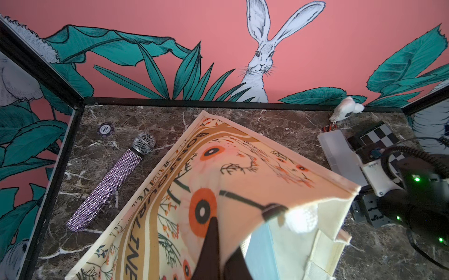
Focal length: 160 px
Please work out how wide the purple rhinestone microphone is.
Answer: 4.0 cm.
Farther one, the poker chip or the purple rhinestone microphone?
Answer: The poker chip.
